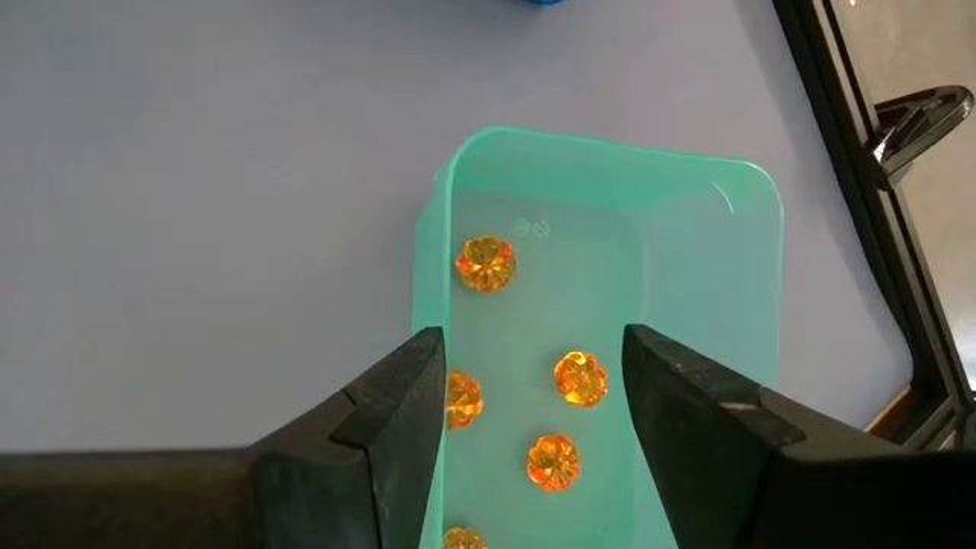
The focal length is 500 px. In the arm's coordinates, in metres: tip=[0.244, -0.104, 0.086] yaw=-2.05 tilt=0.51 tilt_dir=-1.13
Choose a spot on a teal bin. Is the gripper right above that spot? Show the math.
Teal bin: at (612, 148)
Spot straight below the gripper: (439, 329)
Offset right in the image ~ 0.041 m
Offset up in the image ~ 0.060 m
Image right, in the arm's axes = (cos(yaw), sin(yaw)) = (cos(-2.05), sin(-2.05)) = (-0.461, -0.887)
Image up, in the arm's axes = (-sin(yaw), cos(yaw)) = (0.887, -0.461)
Move = offset right * image right + offset up * image up = 0.041 * (-0.461, -0.887) + 0.060 * (0.887, -0.461) = (0.034, -0.064) m
New position = tip + move = (0.244, -0.104) + (0.034, -0.064) = (0.278, -0.168) m
Distance to move = sqrt(0.034**2 + (-0.064)**2) = 0.072 m
Lined up (within 0.02 m)? 0.072 >= 0.02, so no
